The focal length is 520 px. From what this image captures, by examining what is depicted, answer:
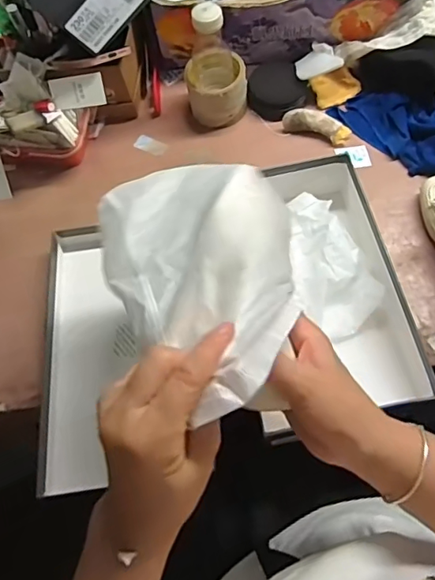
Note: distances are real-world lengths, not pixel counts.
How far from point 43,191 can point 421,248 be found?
53.6 cm

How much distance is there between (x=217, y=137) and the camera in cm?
74.2

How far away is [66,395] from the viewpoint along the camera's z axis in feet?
2.103

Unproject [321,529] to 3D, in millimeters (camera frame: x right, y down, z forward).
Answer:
(89, 192, 490)

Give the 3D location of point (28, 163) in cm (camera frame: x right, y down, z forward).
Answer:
(-28.3, -19.7, 75.3)

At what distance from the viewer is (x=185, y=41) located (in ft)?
2.425

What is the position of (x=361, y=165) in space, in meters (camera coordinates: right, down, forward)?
(0.207, -0.187, 0.715)

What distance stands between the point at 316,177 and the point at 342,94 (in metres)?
0.156

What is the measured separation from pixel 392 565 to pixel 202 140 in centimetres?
55.2

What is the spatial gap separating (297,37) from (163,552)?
2.206ft

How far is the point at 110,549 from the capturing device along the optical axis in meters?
0.334

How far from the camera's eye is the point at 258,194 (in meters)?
0.460

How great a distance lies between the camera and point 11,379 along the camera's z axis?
673 millimetres

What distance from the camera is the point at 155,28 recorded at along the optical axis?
722 millimetres

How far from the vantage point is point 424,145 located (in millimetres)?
682

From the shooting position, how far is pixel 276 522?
0.567m

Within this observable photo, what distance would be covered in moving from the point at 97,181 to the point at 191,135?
0.156 m

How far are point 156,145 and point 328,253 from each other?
0.313 meters
